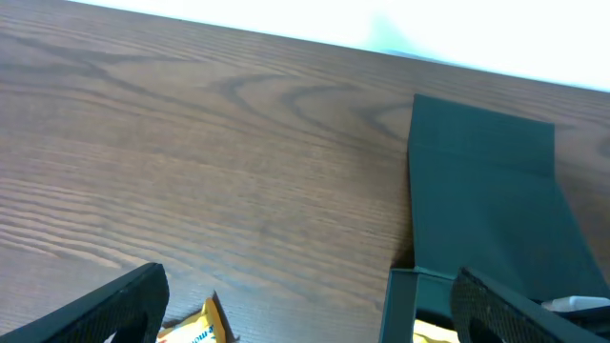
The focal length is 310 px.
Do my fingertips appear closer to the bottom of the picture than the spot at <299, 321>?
No
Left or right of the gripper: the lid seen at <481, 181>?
Right
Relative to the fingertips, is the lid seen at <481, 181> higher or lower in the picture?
Higher
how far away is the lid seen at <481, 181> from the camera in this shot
About 385 mm
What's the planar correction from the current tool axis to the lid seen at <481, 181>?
Right 218 mm, down 108 mm
